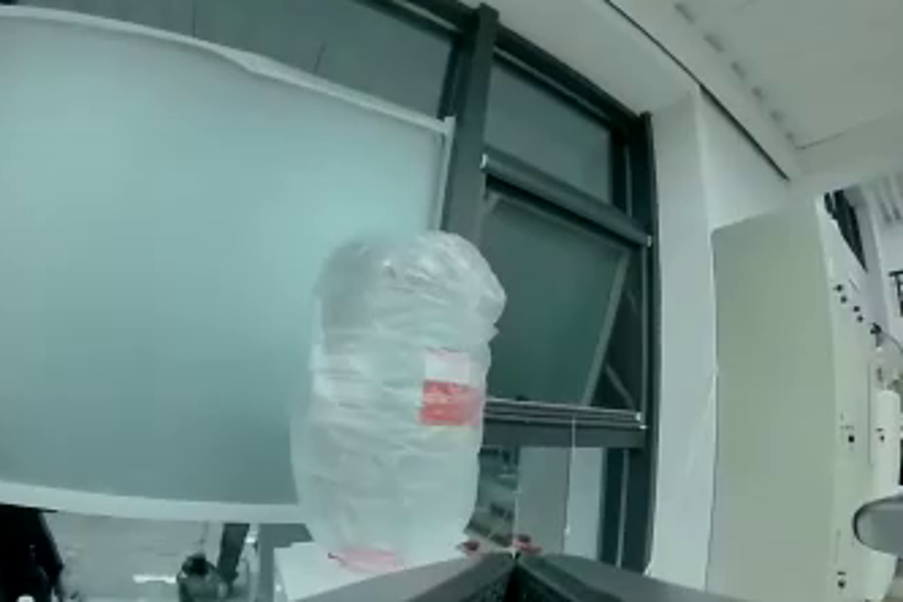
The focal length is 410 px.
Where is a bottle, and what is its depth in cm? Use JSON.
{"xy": [399, 399], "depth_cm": 48.7}
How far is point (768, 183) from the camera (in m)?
2.052
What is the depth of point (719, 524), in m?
1.286
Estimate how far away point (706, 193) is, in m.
1.525
